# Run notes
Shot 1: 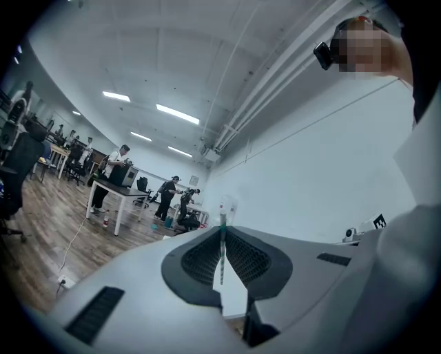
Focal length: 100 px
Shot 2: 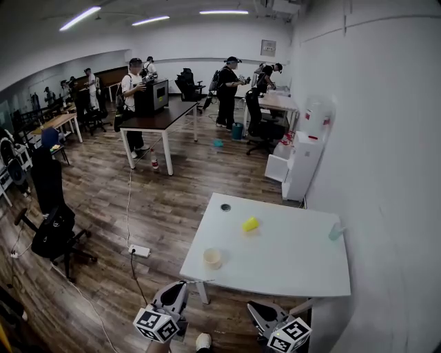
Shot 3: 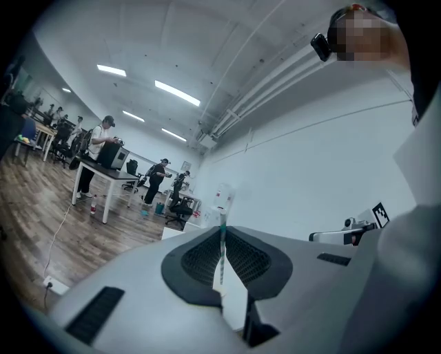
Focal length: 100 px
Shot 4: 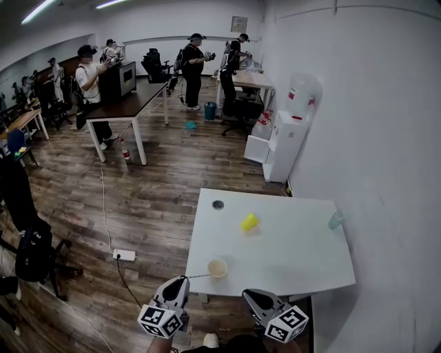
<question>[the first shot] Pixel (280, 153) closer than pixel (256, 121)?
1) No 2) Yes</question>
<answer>2)</answer>
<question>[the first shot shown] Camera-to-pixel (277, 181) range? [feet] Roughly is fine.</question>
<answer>4 ft</answer>
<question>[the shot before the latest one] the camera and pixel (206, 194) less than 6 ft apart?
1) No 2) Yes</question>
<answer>1)</answer>
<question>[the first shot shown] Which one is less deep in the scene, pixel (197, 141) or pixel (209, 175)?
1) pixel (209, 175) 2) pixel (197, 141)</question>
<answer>2)</answer>
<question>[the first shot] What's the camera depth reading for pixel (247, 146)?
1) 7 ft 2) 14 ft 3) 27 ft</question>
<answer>1)</answer>
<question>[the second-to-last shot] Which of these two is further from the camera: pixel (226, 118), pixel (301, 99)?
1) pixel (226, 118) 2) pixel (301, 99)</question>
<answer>1)</answer>
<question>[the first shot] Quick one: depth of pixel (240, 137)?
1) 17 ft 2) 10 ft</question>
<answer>2)</answer>
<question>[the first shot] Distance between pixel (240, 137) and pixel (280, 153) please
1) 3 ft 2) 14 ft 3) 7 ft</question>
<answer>3)</answer>
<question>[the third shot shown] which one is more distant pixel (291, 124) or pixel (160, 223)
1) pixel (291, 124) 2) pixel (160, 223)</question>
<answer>2)</answer>
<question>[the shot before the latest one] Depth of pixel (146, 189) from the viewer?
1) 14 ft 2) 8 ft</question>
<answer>1)</answer>
